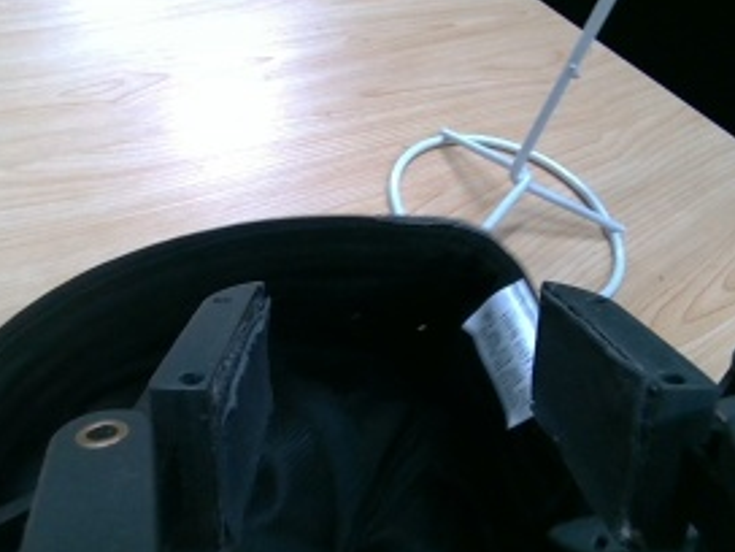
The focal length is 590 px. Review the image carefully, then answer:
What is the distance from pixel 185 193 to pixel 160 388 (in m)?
0.23

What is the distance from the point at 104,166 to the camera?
27.5cm

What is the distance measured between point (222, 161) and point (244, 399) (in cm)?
23.9

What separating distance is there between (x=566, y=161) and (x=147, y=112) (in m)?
0.26

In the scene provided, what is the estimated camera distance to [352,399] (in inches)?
8.12

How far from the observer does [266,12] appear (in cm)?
41.3

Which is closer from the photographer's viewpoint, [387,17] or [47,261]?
[47,261]

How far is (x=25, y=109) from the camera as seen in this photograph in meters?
0.29

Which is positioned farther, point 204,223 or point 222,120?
point 222,120

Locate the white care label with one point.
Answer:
[503,339]

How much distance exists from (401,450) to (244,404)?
0.416ft

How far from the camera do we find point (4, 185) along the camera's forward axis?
252 mm

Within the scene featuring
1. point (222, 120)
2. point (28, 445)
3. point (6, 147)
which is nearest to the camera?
point (28, 445)

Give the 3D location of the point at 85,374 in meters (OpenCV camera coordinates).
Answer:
(-0.081, 0.028, 0.163)

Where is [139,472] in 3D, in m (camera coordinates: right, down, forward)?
(-0.024, 0.020, 0.059)

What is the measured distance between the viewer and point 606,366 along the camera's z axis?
0.260 feet

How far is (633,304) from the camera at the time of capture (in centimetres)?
31.2

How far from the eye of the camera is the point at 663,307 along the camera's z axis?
31.7 centimetres
